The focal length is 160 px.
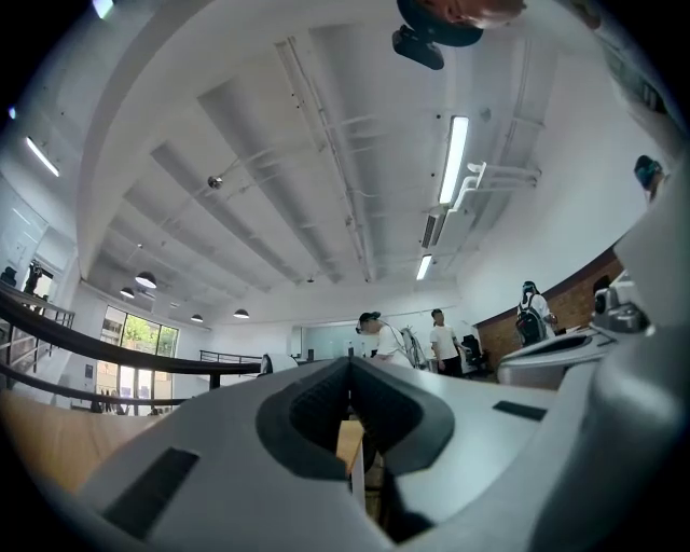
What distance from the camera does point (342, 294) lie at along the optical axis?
5.510m

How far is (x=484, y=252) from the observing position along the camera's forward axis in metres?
3.290

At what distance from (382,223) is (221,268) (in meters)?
4.852

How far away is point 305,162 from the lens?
2129mm

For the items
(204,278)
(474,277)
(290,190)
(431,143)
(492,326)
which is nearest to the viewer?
(431,143)

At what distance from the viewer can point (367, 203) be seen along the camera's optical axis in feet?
9.016

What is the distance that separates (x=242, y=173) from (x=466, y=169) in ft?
11.199

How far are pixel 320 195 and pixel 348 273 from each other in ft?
9.932

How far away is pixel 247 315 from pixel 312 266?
2.569 meters

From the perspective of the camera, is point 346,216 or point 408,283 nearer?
point 346,216

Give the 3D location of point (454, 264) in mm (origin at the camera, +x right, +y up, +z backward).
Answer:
(3291, 374, -4323)

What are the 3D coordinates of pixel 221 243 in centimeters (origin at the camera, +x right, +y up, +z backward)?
(-327.2, 91.2, -371.3)

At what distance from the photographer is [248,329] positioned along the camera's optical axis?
541.7cm

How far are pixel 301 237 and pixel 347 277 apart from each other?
2543 millimetres

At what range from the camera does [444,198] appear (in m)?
1.947

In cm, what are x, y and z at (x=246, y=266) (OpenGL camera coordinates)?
(-315.5, 33.5, -480.1)

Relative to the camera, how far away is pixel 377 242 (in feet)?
12.274

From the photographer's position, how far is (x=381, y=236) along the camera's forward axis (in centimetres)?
357.4

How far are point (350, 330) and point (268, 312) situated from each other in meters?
3.048

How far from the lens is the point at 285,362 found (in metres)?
1.158

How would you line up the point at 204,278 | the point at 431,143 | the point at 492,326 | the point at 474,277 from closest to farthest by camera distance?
the point at 431,143 → the point at 492,326 → the point at 474,277 → the point at 204,278

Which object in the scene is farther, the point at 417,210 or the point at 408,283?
the point at 408,283

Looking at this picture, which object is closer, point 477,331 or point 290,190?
point 290,190
